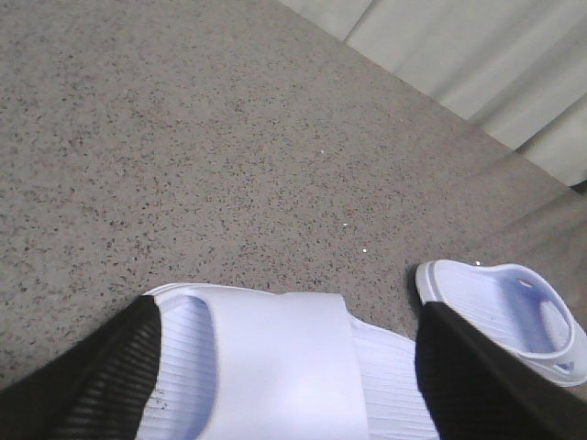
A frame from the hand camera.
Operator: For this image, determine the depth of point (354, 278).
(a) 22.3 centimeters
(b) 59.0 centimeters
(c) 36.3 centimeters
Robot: (c) 36.3 centimeters
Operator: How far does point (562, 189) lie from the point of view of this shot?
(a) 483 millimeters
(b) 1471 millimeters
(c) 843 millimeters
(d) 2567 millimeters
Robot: (c) 843 millimeters
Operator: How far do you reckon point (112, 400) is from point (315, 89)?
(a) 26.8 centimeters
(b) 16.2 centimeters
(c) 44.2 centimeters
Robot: (c) 44.2 centimeters
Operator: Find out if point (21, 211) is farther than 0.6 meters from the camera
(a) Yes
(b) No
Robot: (b) No
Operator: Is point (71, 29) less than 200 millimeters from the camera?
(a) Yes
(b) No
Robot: (b) No
